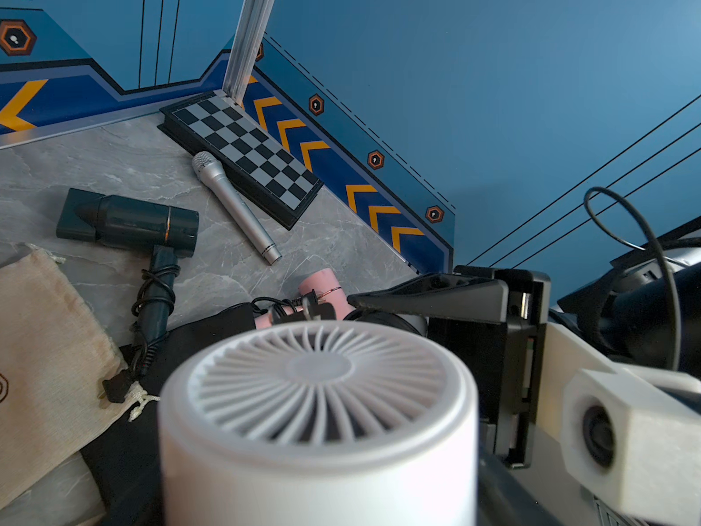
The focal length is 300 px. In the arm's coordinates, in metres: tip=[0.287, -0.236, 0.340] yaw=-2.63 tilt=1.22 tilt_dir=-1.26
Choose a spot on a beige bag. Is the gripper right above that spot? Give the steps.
Beige bag: pixel (13, 351)
Going straight down, the gripper lands at: (328, 430)
Gap right in the picture ≈ -0.194 m
Gap up in the picture ≈ 0.109 m
Picture right, in the arm's axes = (cos(yaw), sin(yaw)) = (cos(-2.63), sin(-2.63)) = (-0.872, -0.490)
Picture up, in the arm's axes = (-sin(yaw), cos(yaw)) = (0.490, -0.872)
Move = gap right * picture right + gap up * picture up = -0.194 * (-0.872, -0.490) + 0.109 * (0.490, -0.872) = (0.223, 0.000) m
Goal = tip + move = (0.287, -0.236) + (0.223, 0.000) = (0.510, -0.236) m
Length of the move = sqrt(0.223^2 + 0.000^2) = 0.223 m
Lined up (within 0.02 m)? 0.223 >= 0.02, so no
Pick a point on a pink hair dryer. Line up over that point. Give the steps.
Pink hair dryer: pixel (324, 283)
Going straight down, the gripper lands at: (328, 430)
Gap right in the picture ≈ 0.137 m
Gap up in the picture ≈ 0.270 m
Picture right, in the arm's axes = (cos(yaw), sin(yaw)) = (cos(-2.63), sin(-2.63)) = (-0.872, -0.490)
Picture up, in the arm's axes = (-sin(yaw), cos(yaw)) = (0.490, -0.872)
Move = gap right * picture right + gap up * picture up = 0.137 * (-0.872, -0.490) + 0.270 * (0.490, -0.872) = (0.013, -0.303) m
Goal = tip + move = (0.287, -0.236) + (0.013, -0.303) = (0.300, -0.539) m
Length of the move = sqrt(0.013^2 + (-0.303)^2) = 0.303 m
Already lined up (within 0.02 m)? 0.303 >= 0.02, so no
